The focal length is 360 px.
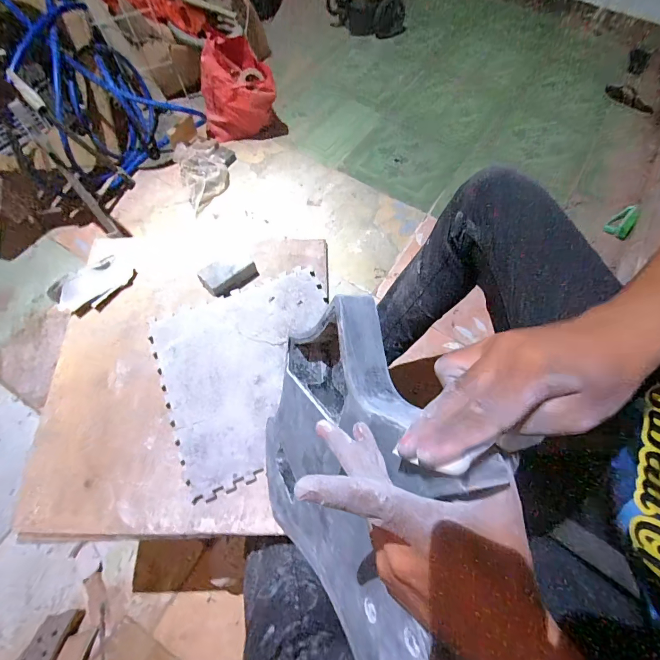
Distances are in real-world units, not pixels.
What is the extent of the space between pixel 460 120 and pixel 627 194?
69.4 centimetres

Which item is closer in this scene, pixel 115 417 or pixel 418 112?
pixel 115 417

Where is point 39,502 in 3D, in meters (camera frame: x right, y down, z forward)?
(-0.405, 0.240, 0.506)

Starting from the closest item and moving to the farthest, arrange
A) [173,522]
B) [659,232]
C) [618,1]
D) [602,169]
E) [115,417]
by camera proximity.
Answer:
[173,522]
[115,417]
[659,232]
[602,169]
[618,1]

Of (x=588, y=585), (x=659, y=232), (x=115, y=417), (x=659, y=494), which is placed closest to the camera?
(x=659, y=494)

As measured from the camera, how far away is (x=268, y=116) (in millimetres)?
1305

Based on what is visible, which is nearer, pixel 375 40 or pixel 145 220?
pixel 145 220

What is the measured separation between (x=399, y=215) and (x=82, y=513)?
45.84 inches

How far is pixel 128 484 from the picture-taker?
1.711 feet

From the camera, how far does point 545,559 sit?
35.0 centimetres

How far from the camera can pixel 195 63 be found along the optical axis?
134.4 centimetres

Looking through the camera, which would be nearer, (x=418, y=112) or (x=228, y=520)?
(x=228, y=520)

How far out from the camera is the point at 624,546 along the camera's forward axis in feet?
1.075

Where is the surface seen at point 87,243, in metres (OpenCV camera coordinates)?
(-0.789, -0.280, 1.183)

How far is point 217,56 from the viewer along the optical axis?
3.848ft

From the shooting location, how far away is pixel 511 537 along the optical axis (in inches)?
8.39

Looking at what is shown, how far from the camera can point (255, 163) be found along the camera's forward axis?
1.337 metres

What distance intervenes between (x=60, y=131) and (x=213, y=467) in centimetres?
106.1

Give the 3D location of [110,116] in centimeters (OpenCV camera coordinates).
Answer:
(-73.6, -71.6, 122.0)

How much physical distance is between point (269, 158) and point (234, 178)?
5.74 inches

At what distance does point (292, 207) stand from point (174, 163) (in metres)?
0.453

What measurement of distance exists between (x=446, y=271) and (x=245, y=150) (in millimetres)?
1083

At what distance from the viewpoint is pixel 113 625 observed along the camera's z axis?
75.6 centimetres
